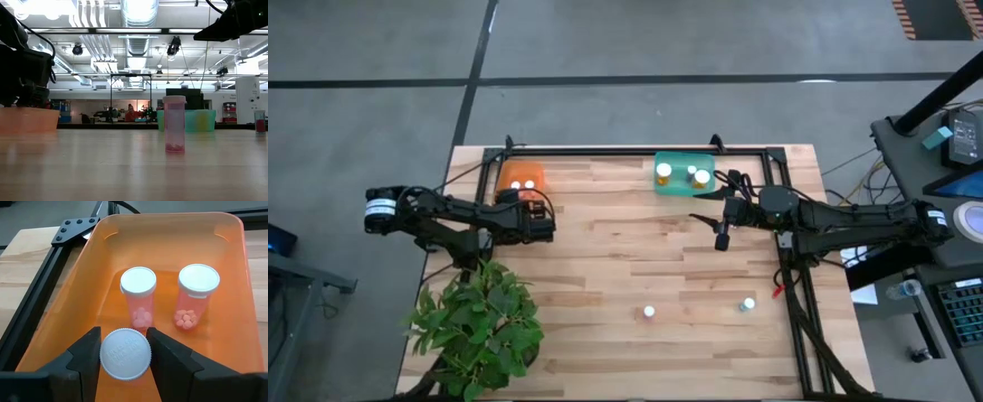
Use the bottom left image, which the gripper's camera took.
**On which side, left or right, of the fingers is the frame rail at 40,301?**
It's left for the frame rail at 40,301.

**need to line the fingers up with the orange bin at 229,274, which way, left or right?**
For the orange bin at 229,274, it's right.

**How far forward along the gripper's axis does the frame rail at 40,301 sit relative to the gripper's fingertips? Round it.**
Around 10 centimeters to go.

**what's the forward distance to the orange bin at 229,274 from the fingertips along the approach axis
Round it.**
Looks like 5 centimeters.

